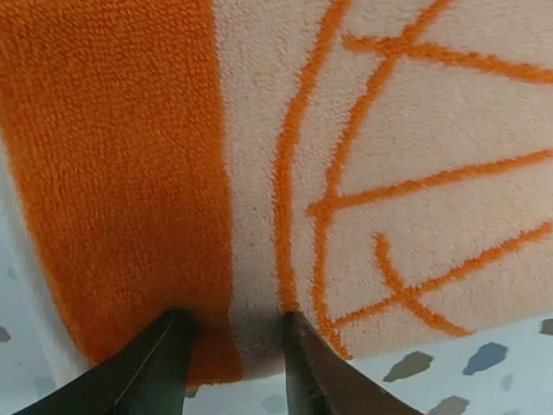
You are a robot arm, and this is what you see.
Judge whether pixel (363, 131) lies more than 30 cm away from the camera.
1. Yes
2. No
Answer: 2
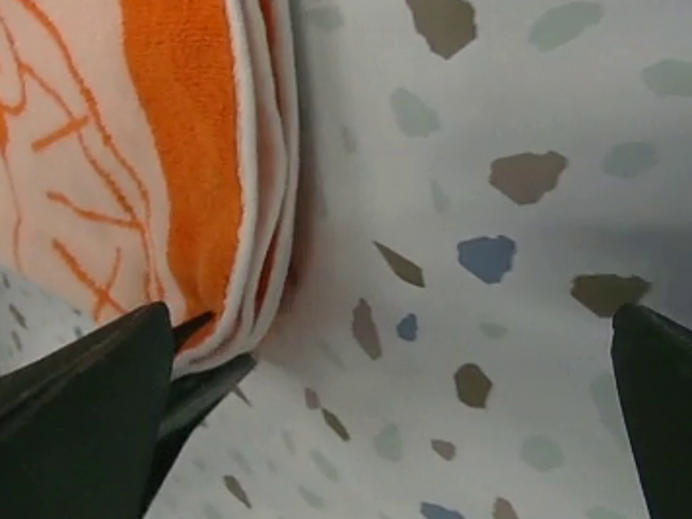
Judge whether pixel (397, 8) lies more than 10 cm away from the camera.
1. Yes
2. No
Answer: 1
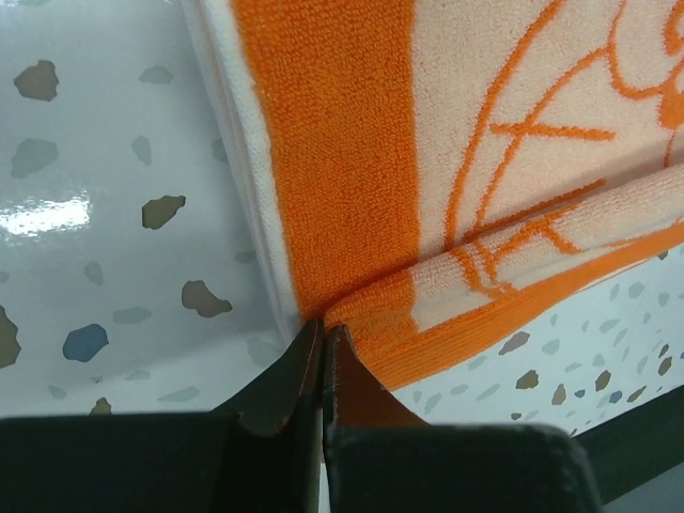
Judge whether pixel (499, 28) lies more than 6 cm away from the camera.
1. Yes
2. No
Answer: 1
